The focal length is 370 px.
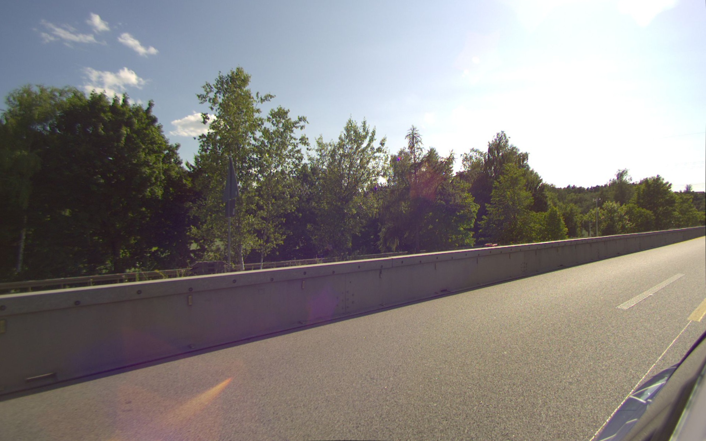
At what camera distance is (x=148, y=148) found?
25949mm

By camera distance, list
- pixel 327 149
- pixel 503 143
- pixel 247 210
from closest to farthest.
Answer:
pixel 247 210
pixel 327 149
pixel 503 143

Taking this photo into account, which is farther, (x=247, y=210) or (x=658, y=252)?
(x=658, y=252)

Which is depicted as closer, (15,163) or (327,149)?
(327,149)

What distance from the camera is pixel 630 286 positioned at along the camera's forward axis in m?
7.80

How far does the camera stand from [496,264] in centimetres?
836

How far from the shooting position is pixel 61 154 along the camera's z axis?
71.1ft

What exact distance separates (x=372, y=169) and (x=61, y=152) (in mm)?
19554

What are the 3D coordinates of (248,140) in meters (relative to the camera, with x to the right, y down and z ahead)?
(-3.76, -2.75, 13.81)

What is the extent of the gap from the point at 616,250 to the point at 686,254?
309 cm

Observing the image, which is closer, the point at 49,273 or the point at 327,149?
the point at 327,149

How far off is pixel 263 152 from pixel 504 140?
53.3 m

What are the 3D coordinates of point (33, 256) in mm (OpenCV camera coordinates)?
(-20895, 2574, 24225)

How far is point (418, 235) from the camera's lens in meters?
18.0

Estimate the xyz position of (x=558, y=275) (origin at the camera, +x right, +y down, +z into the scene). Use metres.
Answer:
(5.26, 1.44, 9.15)

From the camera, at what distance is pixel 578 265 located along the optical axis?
1093 centimetres

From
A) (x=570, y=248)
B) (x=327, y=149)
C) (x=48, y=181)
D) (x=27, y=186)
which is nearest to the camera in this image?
(x=570, y=248)

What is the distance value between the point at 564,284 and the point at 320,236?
825cm

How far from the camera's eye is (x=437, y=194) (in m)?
17.2

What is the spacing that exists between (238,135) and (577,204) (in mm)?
81395

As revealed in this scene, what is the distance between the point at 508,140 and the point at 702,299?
2190 inches

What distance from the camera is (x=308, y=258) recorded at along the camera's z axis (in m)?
34.5

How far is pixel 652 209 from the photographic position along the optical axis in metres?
47.4
